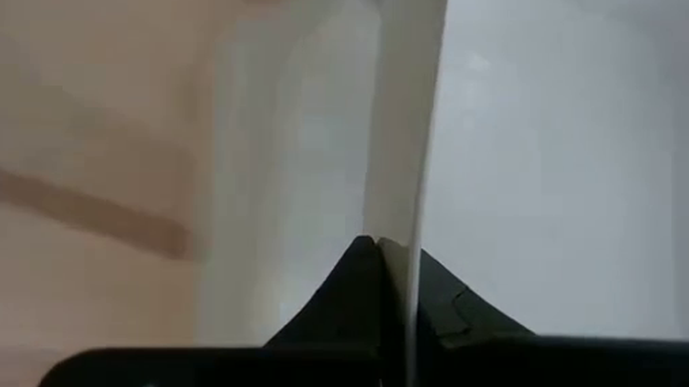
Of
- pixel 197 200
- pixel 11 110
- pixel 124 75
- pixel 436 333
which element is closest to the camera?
pixel 436 333

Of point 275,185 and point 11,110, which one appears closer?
point 11,110

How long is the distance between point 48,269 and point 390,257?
0.450ft

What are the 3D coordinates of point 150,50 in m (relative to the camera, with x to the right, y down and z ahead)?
(-0.083, -0.061, 0.177)

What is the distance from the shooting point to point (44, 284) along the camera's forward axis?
15.5 cm

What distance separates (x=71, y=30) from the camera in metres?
0.153

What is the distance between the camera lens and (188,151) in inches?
7.72

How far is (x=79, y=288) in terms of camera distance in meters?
0.165

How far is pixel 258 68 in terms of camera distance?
0.221 meters

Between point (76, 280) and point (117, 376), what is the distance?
6.30 inches

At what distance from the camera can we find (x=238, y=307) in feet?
0.693

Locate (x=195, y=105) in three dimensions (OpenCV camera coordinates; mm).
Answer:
(-70, -41, 197)

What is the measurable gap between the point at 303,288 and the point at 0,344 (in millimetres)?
122

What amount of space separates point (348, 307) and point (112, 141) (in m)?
0.143

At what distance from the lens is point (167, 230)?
192mm

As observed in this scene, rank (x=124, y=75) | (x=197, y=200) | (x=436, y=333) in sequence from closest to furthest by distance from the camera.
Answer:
(x=436, y=333) < (x=124, y=75) < (x=197, y=200)

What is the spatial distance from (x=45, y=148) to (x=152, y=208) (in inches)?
1.90

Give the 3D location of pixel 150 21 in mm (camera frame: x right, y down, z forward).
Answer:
(-82, -73, 176)

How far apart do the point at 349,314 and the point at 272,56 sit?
18.8cm

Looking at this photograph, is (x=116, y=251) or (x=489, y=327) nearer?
(x=489, y=327)

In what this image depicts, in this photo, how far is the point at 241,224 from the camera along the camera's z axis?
216mm

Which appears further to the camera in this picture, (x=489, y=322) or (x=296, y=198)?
(x=296, y=198)

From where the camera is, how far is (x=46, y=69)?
5.84 inches
